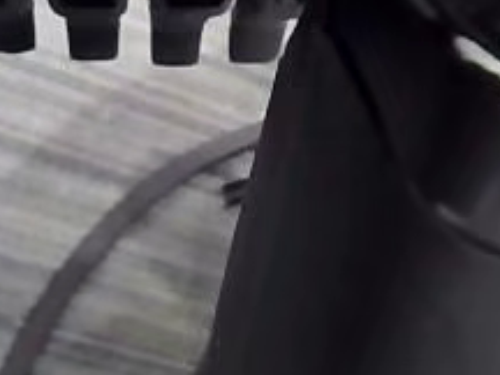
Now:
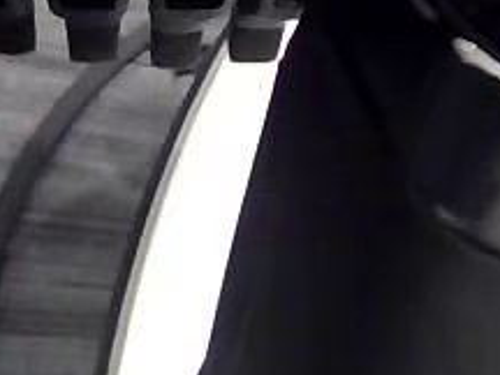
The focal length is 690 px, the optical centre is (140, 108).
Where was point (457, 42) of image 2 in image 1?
on the gripper
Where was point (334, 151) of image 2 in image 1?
on the gripper
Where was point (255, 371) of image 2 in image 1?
on the gripper
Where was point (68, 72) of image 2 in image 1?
[122, 189]
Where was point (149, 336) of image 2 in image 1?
out of view
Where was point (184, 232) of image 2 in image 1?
out of view
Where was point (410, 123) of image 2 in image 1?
on the gripper
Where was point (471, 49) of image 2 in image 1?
on the gripper
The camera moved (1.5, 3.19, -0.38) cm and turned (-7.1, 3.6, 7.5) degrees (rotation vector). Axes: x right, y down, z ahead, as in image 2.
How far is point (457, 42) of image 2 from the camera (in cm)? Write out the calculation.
Same point in image 1: it moves with the camera, so can't triangulate
Depth by eye ≈ 4.6 cm
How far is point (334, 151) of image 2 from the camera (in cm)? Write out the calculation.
Same point in image 1: it moves with the camera, so can't triangulate
Depth by eye ≈ 5.5 cm
